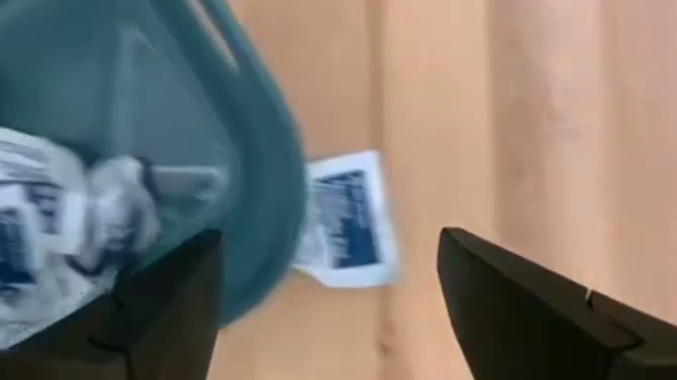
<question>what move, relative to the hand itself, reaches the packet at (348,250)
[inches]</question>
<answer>right 0.5 in, down 1.5 in, forward 2.4 in</answer>
